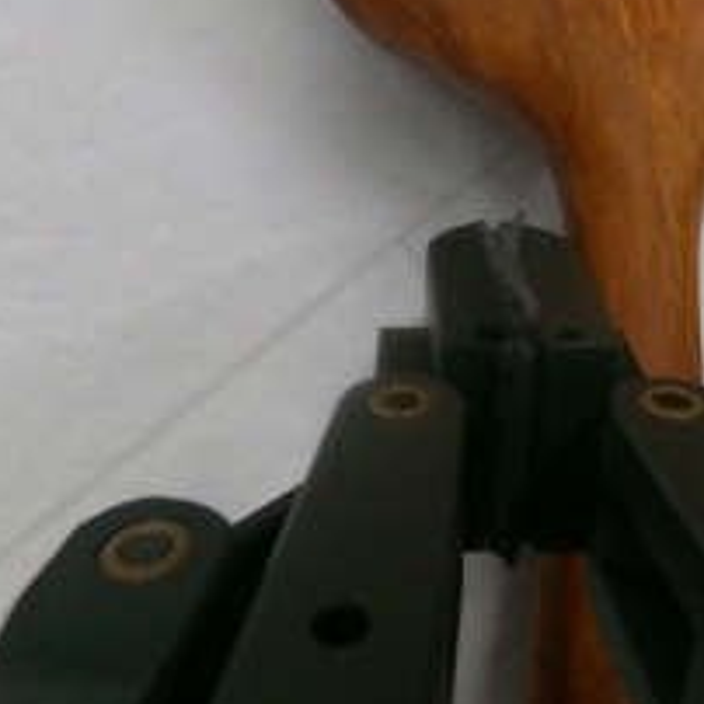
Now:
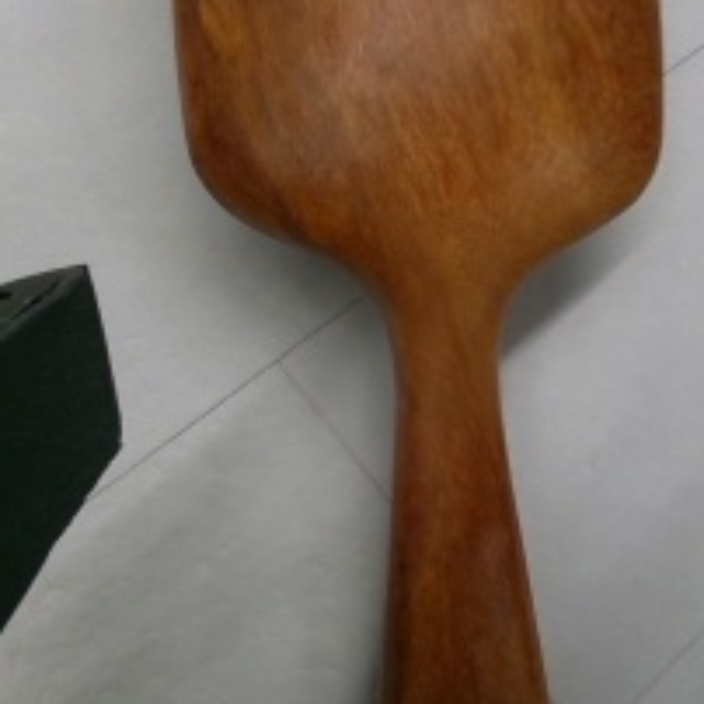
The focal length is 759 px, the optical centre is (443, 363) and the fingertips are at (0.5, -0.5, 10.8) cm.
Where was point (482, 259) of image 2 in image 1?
[701, 103]
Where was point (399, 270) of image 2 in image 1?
[593, 114]
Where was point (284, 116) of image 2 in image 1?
out of view
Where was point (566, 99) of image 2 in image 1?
out of view
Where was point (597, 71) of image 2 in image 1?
out of view
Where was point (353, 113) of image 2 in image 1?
out of view
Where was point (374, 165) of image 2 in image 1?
out of view
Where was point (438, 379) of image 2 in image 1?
[634, 263]
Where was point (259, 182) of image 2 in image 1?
out of view
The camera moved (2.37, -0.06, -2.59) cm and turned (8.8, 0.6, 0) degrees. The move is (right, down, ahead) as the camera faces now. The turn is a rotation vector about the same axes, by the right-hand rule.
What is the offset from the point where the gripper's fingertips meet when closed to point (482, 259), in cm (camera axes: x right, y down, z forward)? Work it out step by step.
Match in image 1: (701, 103)
Lens distortion: small
Corrected for the turn = (701, 103) rotated by (-8.8, -0.6, 0) degrees = (682, 228)
Disparity in x = 682 - 482 = 200 px
Pixels from centre = 682 - 443 = 239 px
Depth = (focal length · move right - pixels from centre · move ahead) / disparity = (759 · 2.37 - 239 · (-2.59)) / 200 = (1798.83 - (-619.01)) / 200 = 2417.84 / 200 = 12.1 cm
Right of the camera = (x - centre x) · depth / focal length = (482 - 443) · 12.1 / 759 = 0.6 cm
Down from the camera = (y - centre y) · depth / focal length = (259 - 363) · 12.1 / 759 = -1.7 cm
From the fingertips = (right, down, depth) - fingertips = (0.6, -1.7, 12.1) - (0.5, -0.5, 10.8) = (0.1, -1.2, 1.3) cm
Would closing now pinch that exact spot? no
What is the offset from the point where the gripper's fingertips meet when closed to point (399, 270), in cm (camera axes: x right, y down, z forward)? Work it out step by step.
Match in image 1: (593, 114)
Lens distortion: small
Corrected for the turn = (593, 114) rotated by (-8.8, -0.6, 0) degrees = (579, 238)
Disparity in x = 579 - 399 = 180 px
Pixels from centre = 579 - 443 = 136 px
Depth = (focal length · move right - pixels from centre · move ahead) / disparity = (759 · 2.37 - 136 · (-2.59)) / 180 = (1798.83 - (-352.24)) / 180 = 2151.07 / 180 = 12.0 cm
Right of the camera = (x - centre x) · depth / focal length = (399 - 443) · 12.0 / 759 = -0.7 cm
Down from the camera = (y - centre y) · depth / focal length = (270 - 363) · 12.0 / 759 = -1.5 cm
From the fingertips = (right, down, depth) - fingertips = (-0.7, -1.5, 12.0) - (0.5, -0.5, 10.8) = (-1.2, -1.0, 1.2) cm
Would closing now pinch that exact spot? maybe
